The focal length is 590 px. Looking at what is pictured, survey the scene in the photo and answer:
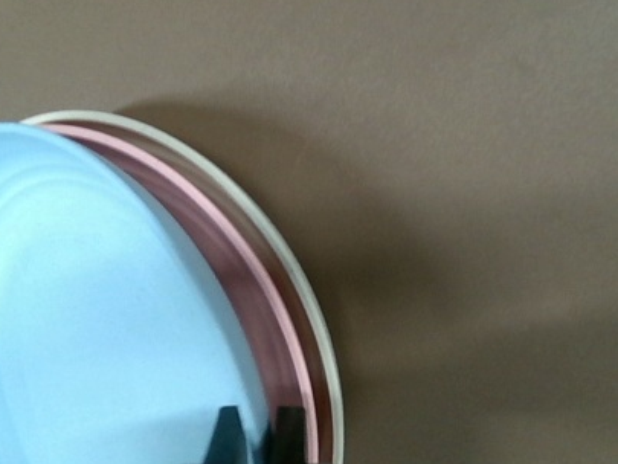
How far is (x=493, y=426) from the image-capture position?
177 millimetres

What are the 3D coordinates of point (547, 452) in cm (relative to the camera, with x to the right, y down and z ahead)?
(6.9, 6.4, 17.2)

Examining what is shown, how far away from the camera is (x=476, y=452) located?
0.591ft

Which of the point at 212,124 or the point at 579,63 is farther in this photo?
the point at 212,124

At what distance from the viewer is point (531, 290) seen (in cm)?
16.7

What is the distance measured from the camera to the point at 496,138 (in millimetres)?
165

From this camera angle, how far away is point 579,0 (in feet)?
0.498

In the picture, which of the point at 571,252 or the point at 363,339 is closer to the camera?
the point at 571,252

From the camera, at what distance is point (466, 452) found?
181mm

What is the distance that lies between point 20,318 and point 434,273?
0.149 meters

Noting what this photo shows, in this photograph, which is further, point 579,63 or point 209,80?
point 209,80

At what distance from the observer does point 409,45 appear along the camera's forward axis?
0.563 ft

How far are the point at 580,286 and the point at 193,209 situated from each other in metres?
0.111

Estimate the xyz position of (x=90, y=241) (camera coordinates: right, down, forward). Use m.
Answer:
(-0.071, 0.003, 0.192)

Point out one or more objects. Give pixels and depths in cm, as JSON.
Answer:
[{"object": "blue plate", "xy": [52, 331], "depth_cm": 21.0}]

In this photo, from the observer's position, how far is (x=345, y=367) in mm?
193

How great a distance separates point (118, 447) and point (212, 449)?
86 millimetres

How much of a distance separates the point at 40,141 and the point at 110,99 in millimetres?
46
